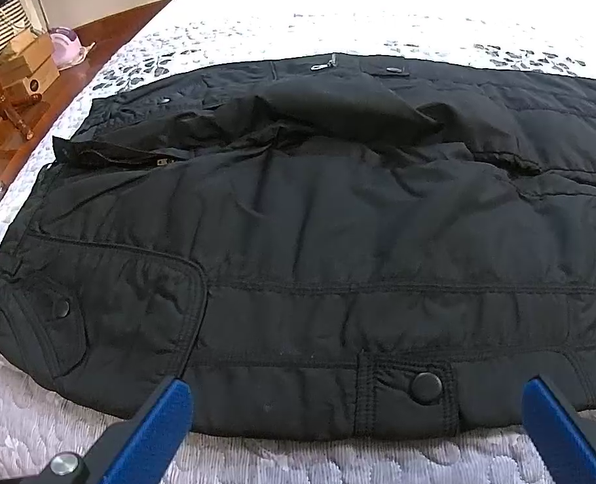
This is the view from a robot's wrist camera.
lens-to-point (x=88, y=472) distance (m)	0.068
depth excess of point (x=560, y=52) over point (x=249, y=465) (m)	0.285
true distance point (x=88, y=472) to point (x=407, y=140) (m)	0.323
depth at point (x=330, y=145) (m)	0.340
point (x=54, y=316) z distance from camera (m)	0.277
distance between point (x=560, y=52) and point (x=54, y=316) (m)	0.743
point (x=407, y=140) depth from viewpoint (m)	0.326
